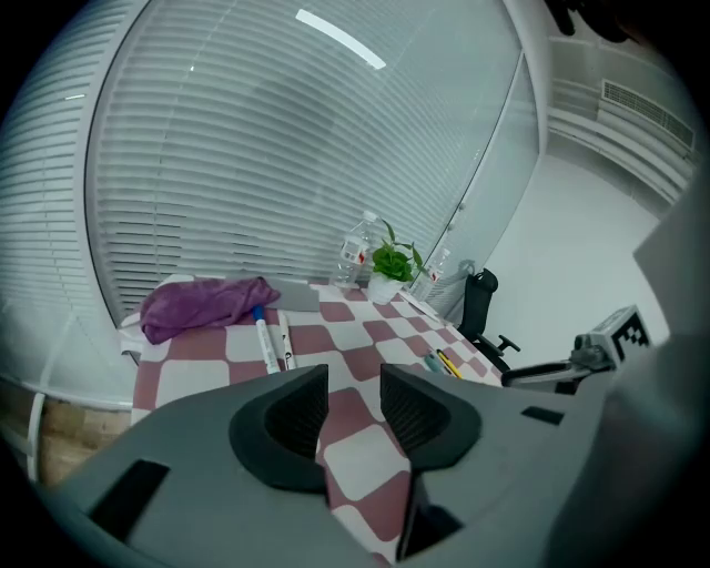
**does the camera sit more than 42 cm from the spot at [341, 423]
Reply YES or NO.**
NO

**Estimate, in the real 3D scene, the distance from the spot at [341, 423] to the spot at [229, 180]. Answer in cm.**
around 45.5 cm

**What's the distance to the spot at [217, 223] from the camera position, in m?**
around 0.284 m

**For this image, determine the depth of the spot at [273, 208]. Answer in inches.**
around 13.1 in

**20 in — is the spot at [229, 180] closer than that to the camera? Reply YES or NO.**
YES

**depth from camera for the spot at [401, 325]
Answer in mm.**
around 451 mm

